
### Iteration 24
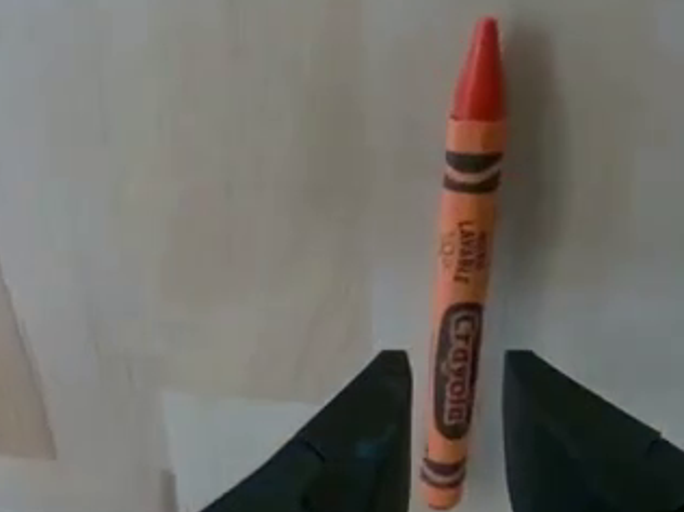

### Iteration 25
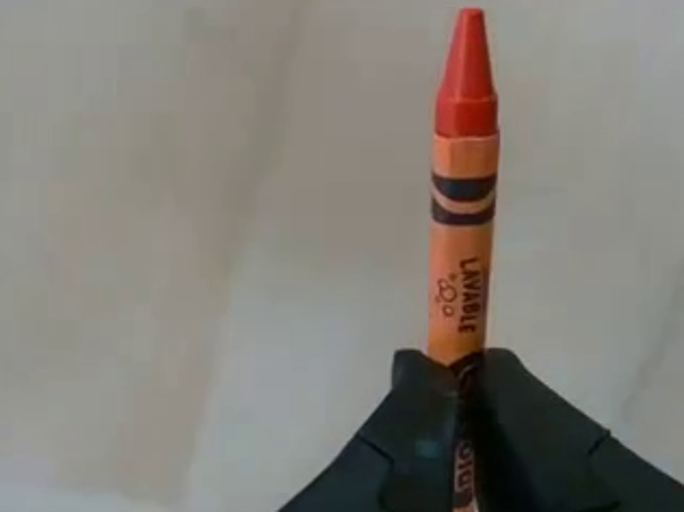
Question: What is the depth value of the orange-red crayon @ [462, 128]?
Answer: roughly 4 inches

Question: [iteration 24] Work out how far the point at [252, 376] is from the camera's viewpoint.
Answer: roughly 6 inches

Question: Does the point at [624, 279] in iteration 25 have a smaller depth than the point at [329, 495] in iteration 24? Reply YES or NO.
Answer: NO

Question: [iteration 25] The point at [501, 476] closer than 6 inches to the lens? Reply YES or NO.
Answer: YES

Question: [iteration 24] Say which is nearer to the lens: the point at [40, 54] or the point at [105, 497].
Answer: the point at [40, 54]

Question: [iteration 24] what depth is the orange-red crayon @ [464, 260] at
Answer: roughly 5 inches

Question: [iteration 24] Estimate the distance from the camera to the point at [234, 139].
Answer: roughly 5 inches

